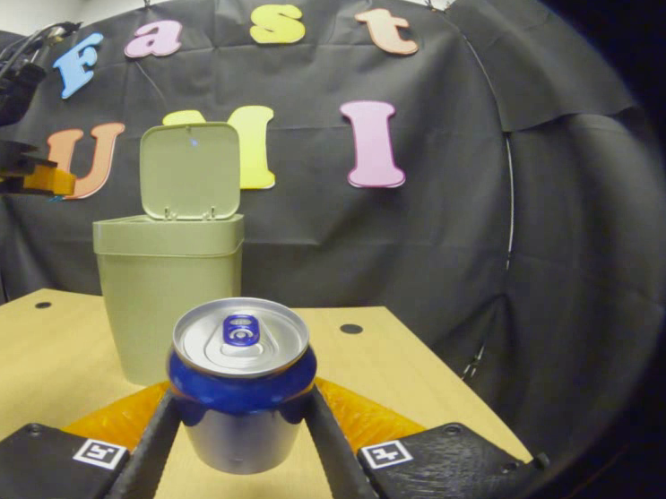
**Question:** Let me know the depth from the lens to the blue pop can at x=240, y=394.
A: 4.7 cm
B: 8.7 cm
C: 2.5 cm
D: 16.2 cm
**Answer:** B

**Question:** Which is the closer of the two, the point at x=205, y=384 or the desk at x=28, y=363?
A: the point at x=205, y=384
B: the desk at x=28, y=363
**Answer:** A

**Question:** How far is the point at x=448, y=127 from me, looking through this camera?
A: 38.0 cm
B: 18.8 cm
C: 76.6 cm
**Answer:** C

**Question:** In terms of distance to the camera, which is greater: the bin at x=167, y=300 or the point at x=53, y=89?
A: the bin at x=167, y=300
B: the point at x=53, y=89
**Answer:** B

